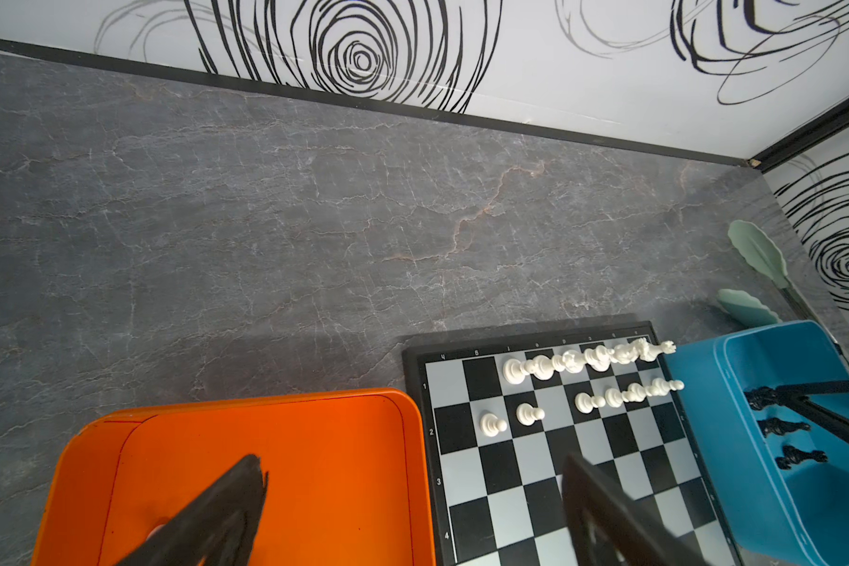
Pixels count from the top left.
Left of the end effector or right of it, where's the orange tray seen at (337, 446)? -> Left
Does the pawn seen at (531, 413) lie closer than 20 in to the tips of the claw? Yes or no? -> Yes
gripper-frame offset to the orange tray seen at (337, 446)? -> Left by 2.1 in, down by 4.4 in, forward by 3.8 in
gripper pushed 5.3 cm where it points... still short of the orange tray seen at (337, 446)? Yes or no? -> Yes
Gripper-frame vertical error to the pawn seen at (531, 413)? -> Down by 4.4 in
